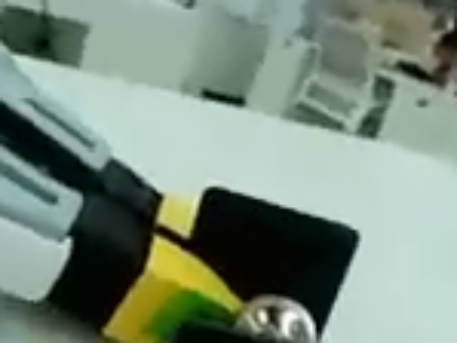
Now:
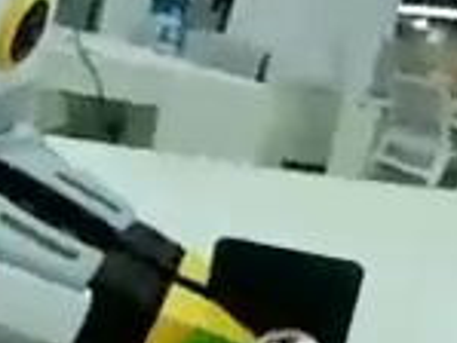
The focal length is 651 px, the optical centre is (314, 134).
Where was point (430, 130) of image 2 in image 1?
[355, 76]
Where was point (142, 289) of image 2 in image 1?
[125, 240]
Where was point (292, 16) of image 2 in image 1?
out of view
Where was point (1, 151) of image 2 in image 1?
out of view
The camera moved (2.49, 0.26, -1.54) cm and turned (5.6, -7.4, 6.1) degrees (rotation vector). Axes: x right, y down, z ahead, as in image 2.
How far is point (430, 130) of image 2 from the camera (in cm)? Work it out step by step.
Same point in image 1: (355, 76)
Lens distortion: small
Without the rotation = (355, 76) rotated by (-5.6, 7.4, -6.1) degrees = (437, 131)
Shift in x = 437 − 430 = 7 px, too small to triangulate
Depth ≈ 339.4 cm
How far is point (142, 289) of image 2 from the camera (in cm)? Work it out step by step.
Same point in image 1: (125, 240)
Lens distortion: too large to triangulate
Depth ≈ 18.2 cm
